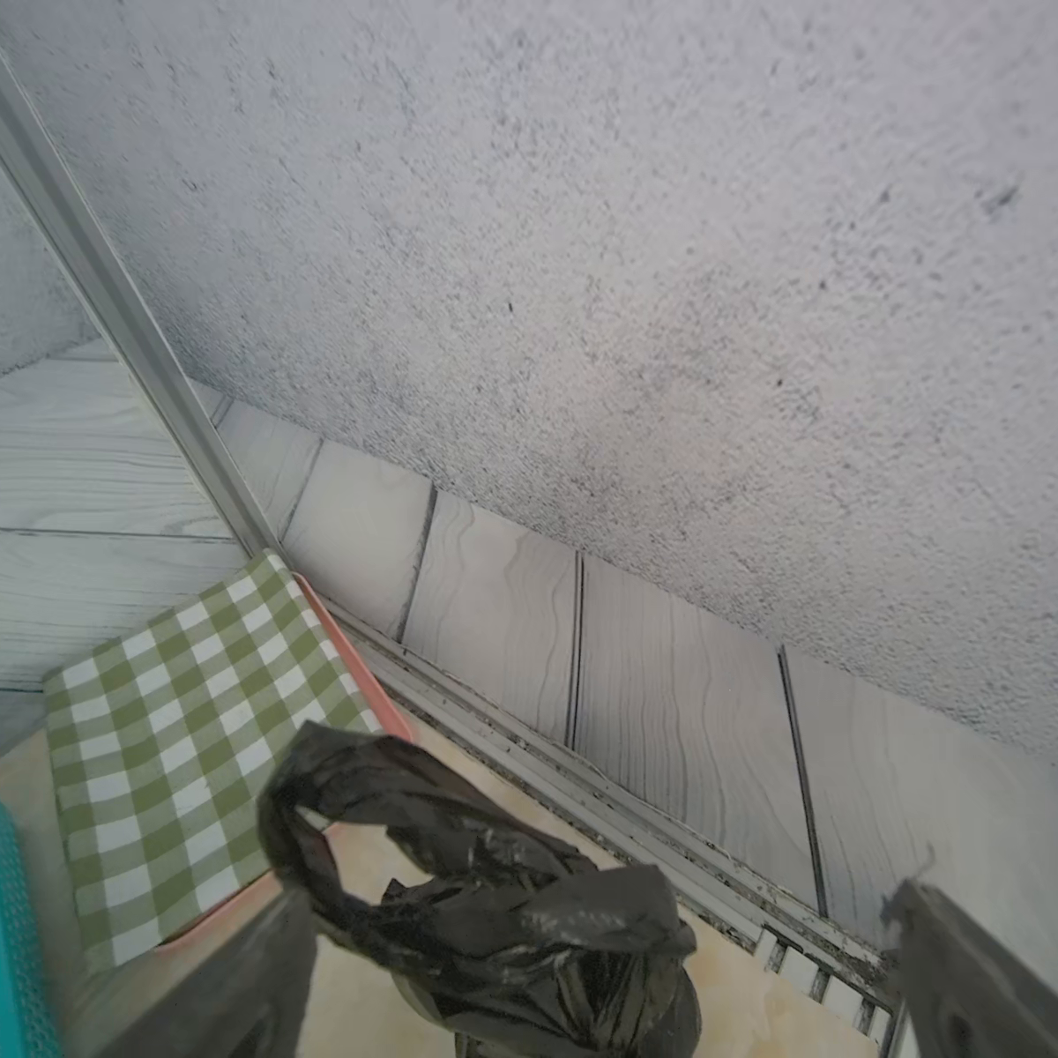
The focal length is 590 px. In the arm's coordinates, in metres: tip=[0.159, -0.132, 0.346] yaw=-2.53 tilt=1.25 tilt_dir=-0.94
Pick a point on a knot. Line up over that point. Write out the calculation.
Knot: pixel (500, 914)
Going straight down, the gripper lands at: (623, 964)
Offset right in the picture ≈ -0.026 m
Offset up in the picture ≈ 0.007 m
Picture right, in the arm's axes = (cos(yaw), sin(yaw)) = (cos(-2.53), sin(-2.53)) = (-0.819, -0.574)
Picture up, in the arm's axes = (-sin(yaw), cos(yaw)) = (0.574, -0.819)
Move = offset right × picture right + offset up × picture up = -0.026 × (-0.819, -0.574) + 0.007 × (0.574, -0.819) = (0.025, 0.009) m
New position = tip + move = (0.159, -0.132) + (0.025, 0.009) = (0.184, -0.123) m
Distance to move = √(0.025² + 0.009²) = 0.027 m
Lined up to begin with (within 0.02 m)? 0.027 ≥ 0.02, so no
